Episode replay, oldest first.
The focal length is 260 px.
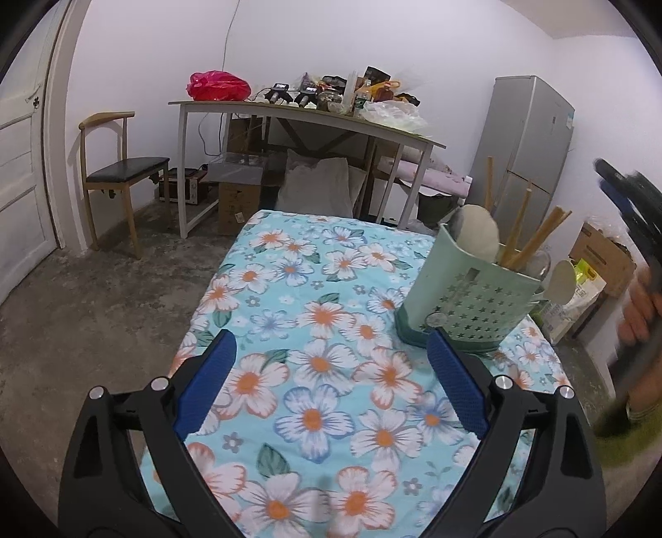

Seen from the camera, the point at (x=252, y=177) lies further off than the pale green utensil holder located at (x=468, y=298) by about 92.0 cm.
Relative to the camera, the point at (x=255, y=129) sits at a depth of 166.2 cm.
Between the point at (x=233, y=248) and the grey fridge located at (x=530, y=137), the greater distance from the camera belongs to the grey fridge located at (x=530, y=137).
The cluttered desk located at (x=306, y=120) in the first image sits 89.0 cm from the camera.
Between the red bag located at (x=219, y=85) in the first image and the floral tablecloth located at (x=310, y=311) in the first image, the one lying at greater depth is the red bag.
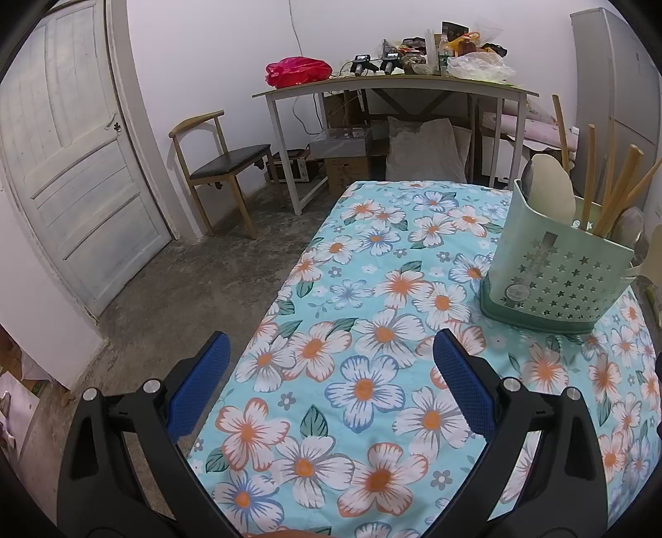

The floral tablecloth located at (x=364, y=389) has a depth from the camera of 20.1 cm.
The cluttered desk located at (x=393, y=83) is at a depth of 76.2 cm.
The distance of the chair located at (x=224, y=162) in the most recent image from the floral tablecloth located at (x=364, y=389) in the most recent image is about 134.2 cm.
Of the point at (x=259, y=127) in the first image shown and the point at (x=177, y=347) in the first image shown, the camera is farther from the point at (x=259, y=127) in the first image shown.
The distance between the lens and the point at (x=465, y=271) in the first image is 22.8 cm.
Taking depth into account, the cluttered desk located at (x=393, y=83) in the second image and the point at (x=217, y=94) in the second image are 114.3 cm apart.
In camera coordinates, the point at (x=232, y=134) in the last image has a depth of 144.2 cm.
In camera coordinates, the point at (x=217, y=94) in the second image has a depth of 123.4 cm.
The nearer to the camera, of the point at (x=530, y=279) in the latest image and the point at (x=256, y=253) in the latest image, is the point at (x=530, y=279) in the latest image.
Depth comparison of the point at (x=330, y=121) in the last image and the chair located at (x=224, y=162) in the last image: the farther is the point at (x=330, y=121) in the last image.
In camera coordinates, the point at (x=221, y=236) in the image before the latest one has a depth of 130.7 cm.
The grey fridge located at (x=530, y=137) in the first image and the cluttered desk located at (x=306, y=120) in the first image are 172.7 cm apart.
